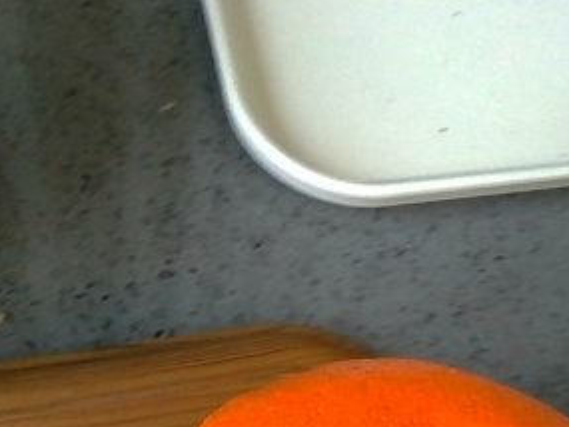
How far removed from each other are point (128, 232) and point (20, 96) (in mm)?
44

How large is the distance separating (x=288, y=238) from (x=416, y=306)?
34 mm

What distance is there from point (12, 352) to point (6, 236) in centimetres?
2.7

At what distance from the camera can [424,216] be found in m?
0.197

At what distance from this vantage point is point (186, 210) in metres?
0.187

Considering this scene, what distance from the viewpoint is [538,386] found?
0.584 ft

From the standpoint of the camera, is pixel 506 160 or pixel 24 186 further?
pixel 506 160

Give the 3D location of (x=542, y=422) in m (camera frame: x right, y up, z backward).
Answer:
(0.029, -0.023, -0.087)

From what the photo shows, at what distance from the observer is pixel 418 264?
190mm

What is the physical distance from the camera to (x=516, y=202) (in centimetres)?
20.4

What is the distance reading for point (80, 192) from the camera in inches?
7.27

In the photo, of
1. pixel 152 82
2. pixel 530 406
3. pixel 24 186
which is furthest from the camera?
pixel 152 82

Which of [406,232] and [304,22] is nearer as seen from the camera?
[406,232]

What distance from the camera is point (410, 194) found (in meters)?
0.188

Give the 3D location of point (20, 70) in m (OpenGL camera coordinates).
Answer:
(-0.063, 0.034, -0.199)

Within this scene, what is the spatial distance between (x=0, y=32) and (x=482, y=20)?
0.426 feet

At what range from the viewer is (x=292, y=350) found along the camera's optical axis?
163 mm

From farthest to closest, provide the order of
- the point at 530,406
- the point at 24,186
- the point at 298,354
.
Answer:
the point at 24,186
the point at 298,354
the point at 530,406

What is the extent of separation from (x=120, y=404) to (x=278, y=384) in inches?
2.64

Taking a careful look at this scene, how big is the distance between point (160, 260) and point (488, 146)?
92mm

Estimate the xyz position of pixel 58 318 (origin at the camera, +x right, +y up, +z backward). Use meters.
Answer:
(-0.047, -0.022, -0.168)

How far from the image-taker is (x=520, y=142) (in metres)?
0.214

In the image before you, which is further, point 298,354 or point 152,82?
point 152,82
